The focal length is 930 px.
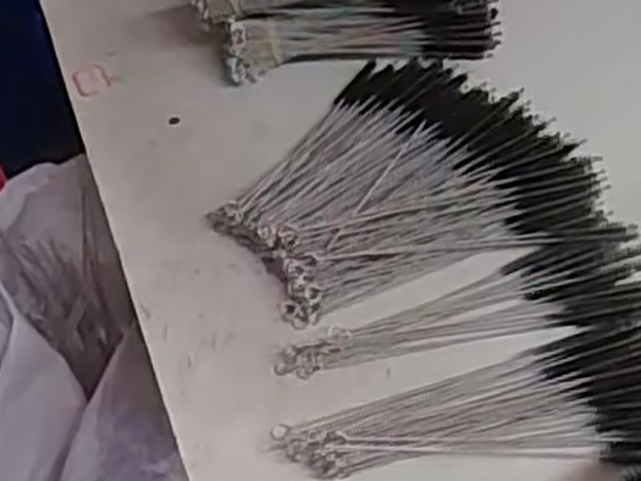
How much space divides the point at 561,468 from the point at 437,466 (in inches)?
2.38

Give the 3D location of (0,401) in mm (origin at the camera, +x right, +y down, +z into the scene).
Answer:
(-285, 144, 840)

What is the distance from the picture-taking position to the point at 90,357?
0.89m

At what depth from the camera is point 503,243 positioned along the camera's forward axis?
1.804 feet

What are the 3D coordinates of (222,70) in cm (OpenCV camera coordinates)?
(-7.3, -12.8, 71.8)

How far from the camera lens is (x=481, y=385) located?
1.586ft

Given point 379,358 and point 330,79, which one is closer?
point 379,358

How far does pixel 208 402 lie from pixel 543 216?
226mm

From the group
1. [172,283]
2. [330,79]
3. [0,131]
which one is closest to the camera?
[172,283]

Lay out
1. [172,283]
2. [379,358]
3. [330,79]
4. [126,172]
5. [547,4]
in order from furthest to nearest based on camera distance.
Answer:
1. [547,4]
2. [330,79]
3. [126,172]
4. [172,283]
5. [379,358]

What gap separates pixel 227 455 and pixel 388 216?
0.18m

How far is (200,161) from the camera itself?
0.65 metres

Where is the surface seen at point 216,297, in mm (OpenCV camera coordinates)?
(-61, 34, 554)

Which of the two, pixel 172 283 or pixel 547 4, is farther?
pixel 547 4

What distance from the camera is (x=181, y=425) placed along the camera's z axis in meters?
0.49

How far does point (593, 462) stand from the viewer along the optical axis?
0.44m

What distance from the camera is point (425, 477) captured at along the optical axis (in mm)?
447

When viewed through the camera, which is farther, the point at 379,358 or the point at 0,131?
the point at 0,131

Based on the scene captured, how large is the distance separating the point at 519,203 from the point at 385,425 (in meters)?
0.17

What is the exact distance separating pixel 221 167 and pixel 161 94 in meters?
0.11

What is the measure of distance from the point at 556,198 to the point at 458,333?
0.11 metres

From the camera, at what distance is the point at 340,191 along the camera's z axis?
1.906ft

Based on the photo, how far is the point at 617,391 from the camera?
1.511 feet
